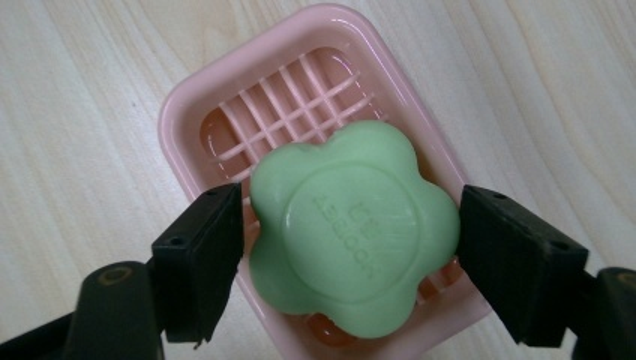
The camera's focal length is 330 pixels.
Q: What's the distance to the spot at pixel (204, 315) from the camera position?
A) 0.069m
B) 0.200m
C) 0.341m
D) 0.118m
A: A)
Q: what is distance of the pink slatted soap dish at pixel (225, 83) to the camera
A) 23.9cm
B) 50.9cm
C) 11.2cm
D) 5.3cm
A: C)
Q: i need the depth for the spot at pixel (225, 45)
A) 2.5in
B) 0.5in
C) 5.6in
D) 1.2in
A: C)
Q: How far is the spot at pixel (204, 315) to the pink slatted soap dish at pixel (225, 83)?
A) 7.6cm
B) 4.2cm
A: A)
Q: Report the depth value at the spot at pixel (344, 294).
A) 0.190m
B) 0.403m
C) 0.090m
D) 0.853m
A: C)
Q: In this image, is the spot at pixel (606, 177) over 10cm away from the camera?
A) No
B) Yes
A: B)
